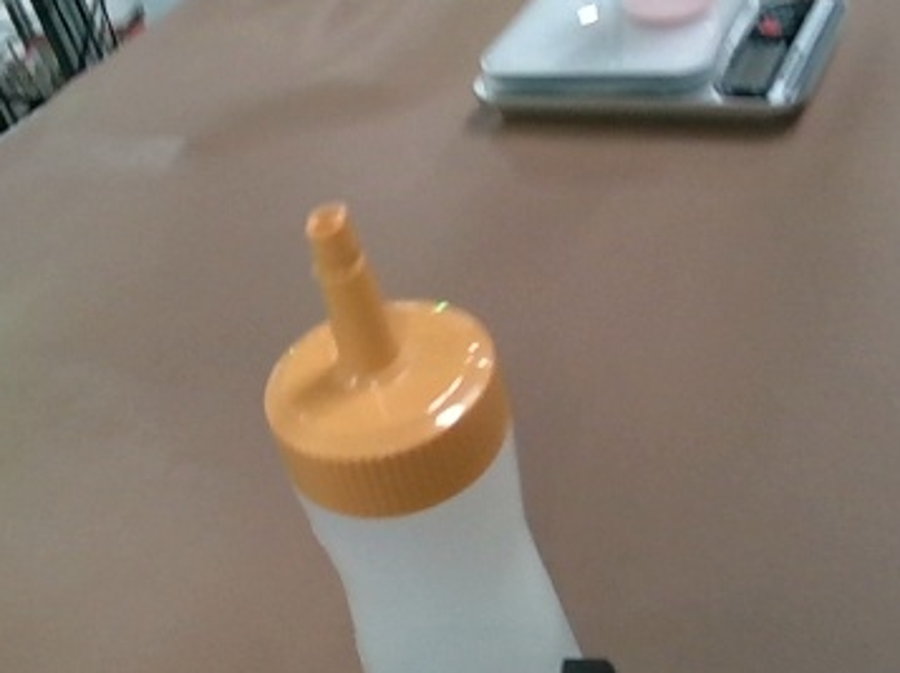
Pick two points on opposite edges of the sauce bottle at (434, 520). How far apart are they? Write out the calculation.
Physical span ~ 4.8 cm
Edge pixels: (327, 551), (523, 495)
Span in the image = sqrt((523 - 327)**2 + (551 - 495)**2) = 204 px
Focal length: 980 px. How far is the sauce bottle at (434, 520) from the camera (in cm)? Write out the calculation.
Depth = focal length * physical span / span in the image = 980 * 4.8 / 204 = 23.1 cm
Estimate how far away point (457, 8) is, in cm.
80.8
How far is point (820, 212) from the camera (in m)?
0.474
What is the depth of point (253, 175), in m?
0.663
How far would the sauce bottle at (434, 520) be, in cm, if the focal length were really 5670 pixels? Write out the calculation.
Depth = focal length * physical span / span in the image = 5670 * 4.8 / 204 = 133.4 cm
